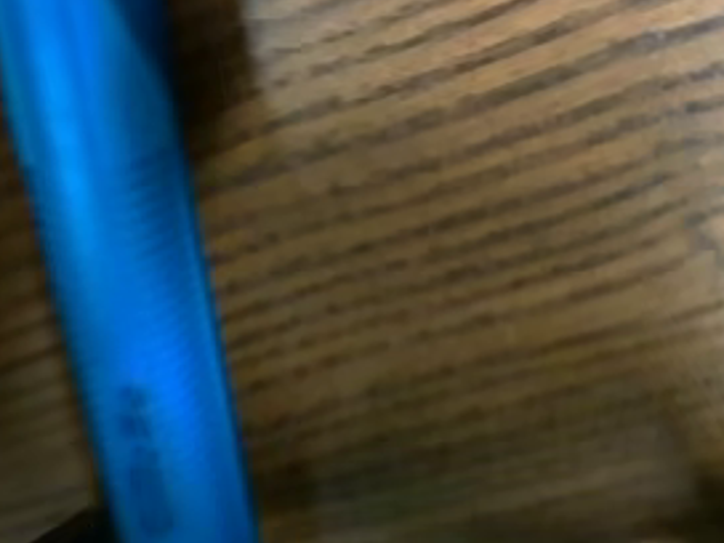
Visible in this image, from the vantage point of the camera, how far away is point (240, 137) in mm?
78

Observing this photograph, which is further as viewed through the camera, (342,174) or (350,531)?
(350,531)

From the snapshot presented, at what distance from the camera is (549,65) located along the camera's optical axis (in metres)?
0.071

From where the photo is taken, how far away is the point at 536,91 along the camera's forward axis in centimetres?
7.2

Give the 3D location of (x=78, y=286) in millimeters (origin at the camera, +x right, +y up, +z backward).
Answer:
(-22, -1, -72)

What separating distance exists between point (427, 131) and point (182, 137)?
22mm

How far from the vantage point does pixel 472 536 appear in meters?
0.097

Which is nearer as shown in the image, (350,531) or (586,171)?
(586,171)

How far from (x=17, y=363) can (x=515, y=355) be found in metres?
0.051

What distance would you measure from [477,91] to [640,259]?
0.073 feet

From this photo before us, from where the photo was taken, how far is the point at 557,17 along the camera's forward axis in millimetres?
69

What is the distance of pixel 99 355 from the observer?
2.90 inches

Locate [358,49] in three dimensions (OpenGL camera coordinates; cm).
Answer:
(0.0, 1.9, -7.3)

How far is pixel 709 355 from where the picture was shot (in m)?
0.083

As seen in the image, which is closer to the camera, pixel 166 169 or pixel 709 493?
pixel 166 169

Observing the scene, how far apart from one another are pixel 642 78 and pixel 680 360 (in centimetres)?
2.9

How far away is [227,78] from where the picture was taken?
0.247 feet

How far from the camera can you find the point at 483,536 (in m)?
0.097

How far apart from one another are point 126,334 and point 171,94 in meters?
0.020

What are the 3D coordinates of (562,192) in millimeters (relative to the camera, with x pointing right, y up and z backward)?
(18, 7, -76)
